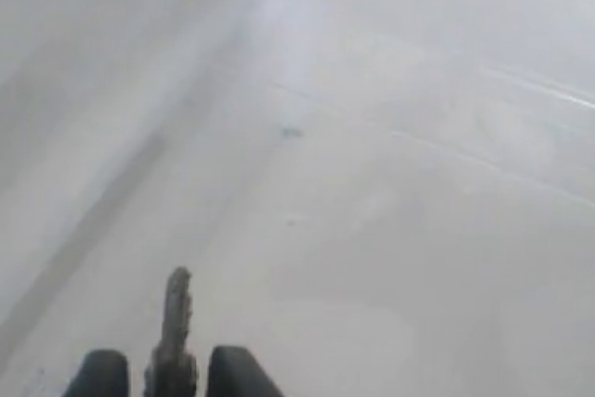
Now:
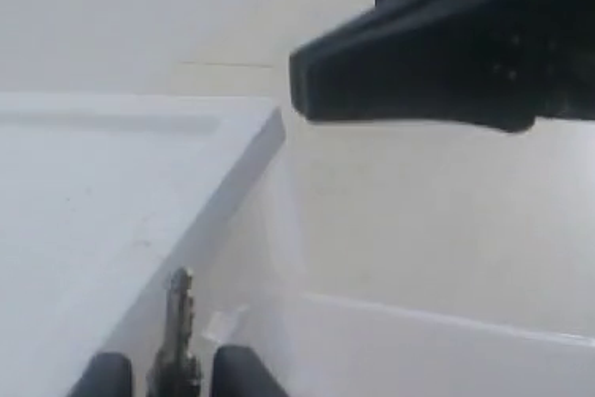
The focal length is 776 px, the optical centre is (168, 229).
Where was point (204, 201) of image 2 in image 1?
out of view
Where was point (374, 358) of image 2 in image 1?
out of view
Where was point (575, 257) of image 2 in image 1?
out of view
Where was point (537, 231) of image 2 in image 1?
out of view
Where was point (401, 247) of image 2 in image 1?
out of view
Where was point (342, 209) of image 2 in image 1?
out of view
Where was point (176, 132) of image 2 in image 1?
out of view
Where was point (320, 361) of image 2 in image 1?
out of view
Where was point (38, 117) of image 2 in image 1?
out of view
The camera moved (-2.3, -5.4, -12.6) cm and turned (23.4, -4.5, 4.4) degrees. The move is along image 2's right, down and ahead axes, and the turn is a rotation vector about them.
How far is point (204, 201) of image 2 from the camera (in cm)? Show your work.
In image 1: out of view, so can't triangulate
Depth by eye ~ 30.9 cm
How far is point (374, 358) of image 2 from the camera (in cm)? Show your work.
In image 1: out of view, so can't triangulate
Depth by eye ~ 51.0 cm
